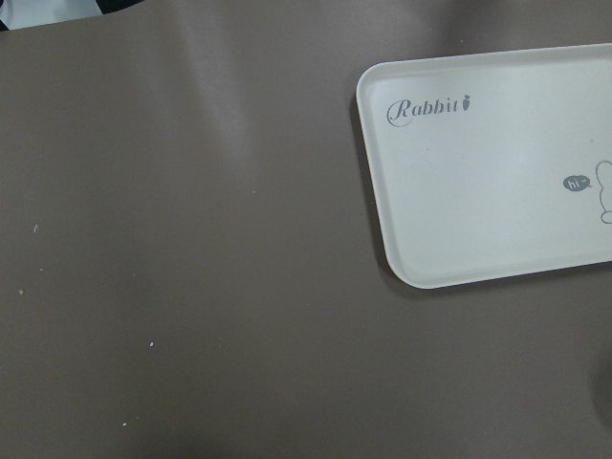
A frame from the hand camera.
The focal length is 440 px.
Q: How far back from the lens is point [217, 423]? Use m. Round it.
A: The depth is 0.36 m.
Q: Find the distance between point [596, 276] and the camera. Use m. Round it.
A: 0.41 m from the camera.
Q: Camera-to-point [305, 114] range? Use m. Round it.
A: Roughly 0.42 m.
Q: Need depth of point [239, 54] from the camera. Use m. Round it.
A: Roughly 0.43 m.
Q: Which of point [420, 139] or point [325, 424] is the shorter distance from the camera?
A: Point [325, 424] is closer to the camera.
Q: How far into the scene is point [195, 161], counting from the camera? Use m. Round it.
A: 0.41 m.
